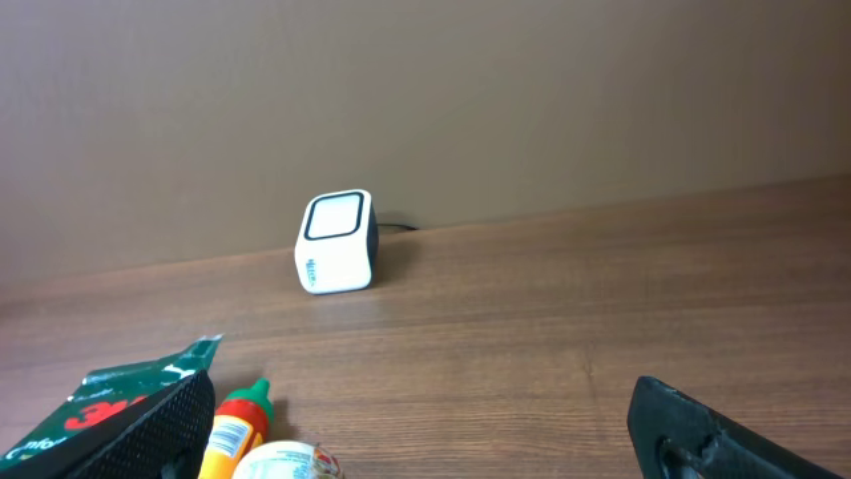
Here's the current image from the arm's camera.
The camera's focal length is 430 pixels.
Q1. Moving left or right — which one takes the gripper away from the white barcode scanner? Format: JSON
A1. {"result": "right"}

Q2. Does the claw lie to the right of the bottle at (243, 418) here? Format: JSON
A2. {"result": true}

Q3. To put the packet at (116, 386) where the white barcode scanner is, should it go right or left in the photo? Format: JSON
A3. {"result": "right"}

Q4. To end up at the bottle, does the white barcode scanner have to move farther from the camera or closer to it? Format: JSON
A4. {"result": "closer"}

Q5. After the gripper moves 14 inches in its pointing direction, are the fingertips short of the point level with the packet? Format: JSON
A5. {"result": false}

